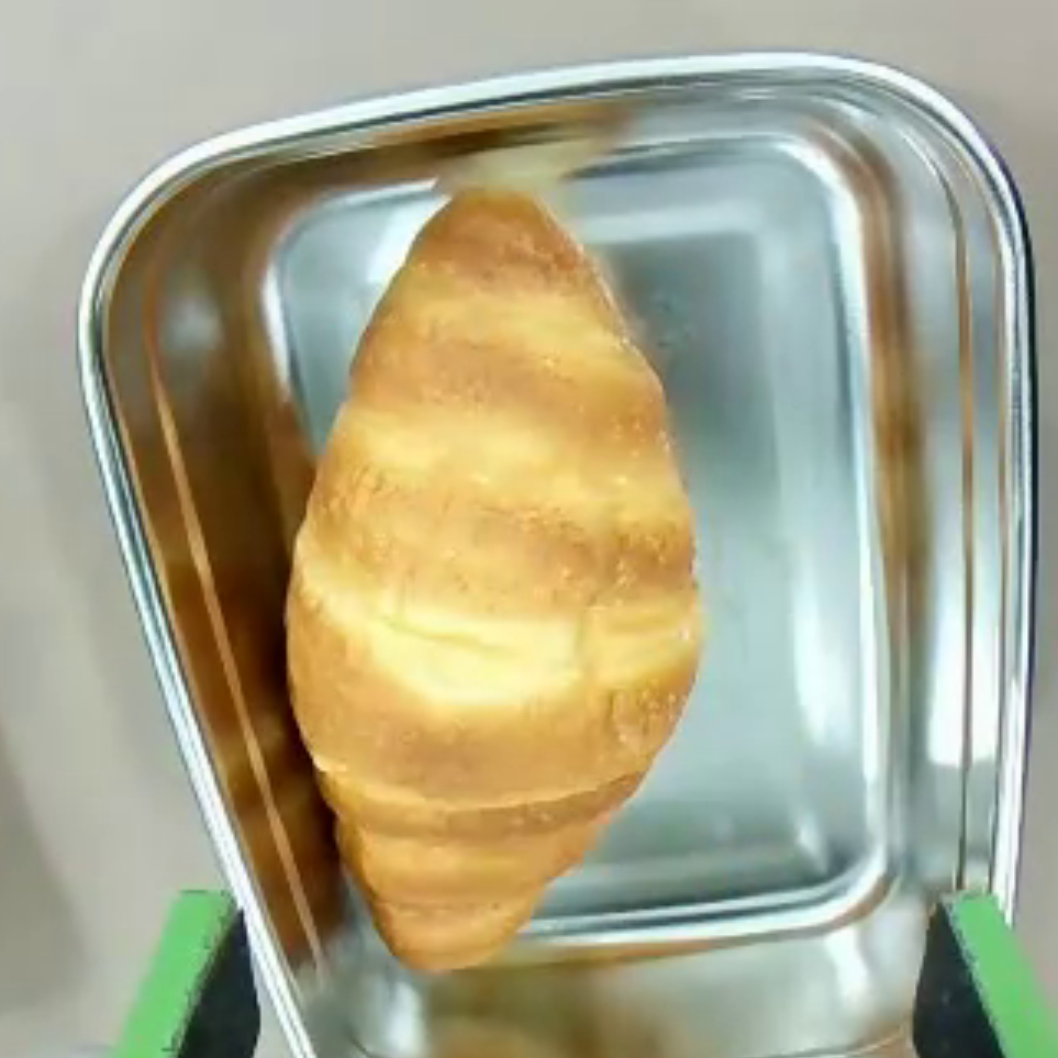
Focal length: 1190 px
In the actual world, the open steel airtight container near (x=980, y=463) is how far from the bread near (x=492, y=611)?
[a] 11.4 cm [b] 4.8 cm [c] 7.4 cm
[c] 7.4 cm
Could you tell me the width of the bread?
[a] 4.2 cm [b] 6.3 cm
[b] 6.3 cm
